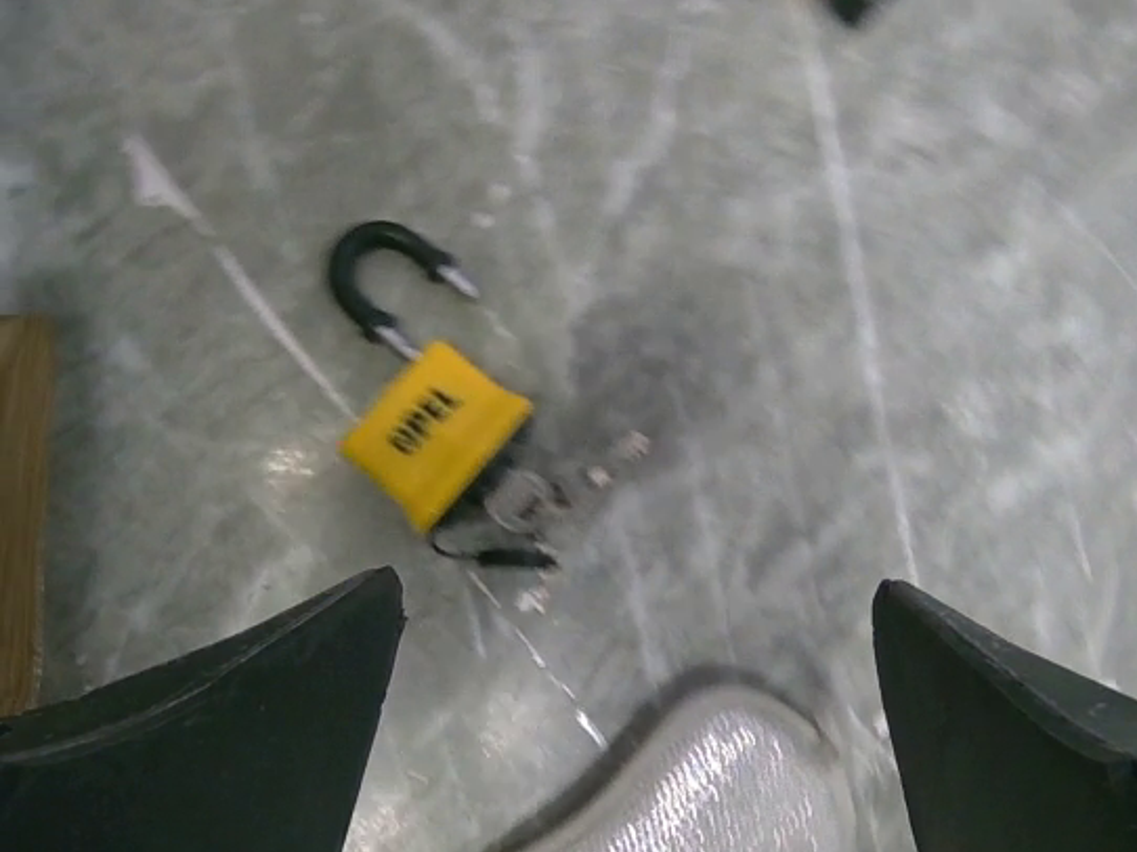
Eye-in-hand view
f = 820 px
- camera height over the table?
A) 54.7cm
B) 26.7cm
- B)
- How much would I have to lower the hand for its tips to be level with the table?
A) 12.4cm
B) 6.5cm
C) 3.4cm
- A)
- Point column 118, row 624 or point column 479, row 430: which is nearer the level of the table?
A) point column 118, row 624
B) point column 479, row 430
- A)
